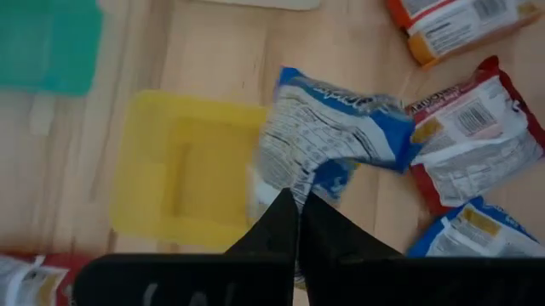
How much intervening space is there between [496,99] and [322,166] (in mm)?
268

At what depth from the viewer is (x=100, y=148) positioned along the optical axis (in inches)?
11.85

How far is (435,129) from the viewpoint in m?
0.269

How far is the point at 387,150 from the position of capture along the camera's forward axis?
0.093 meters

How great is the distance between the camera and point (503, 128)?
0.855ft

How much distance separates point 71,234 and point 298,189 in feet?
1.013

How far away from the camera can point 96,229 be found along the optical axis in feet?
0.969

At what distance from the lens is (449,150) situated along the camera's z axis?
262 mm

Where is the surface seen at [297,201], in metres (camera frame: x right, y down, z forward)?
(0.008, 0.015, 0.092)

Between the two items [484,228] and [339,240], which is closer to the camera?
[339,240]

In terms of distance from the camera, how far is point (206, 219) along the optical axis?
0.296 metres

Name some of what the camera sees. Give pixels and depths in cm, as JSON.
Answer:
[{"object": "blue packet", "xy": [328, 140], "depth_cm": 9.9}]

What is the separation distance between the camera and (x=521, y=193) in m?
0.300

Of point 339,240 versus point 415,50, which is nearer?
point 339,240

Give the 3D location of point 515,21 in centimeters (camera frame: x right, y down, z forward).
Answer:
(24.5, -13.6, 27.8)

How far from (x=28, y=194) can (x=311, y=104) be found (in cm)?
34.5

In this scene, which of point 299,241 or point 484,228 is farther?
point 484,228

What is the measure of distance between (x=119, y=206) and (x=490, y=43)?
45.3 cm
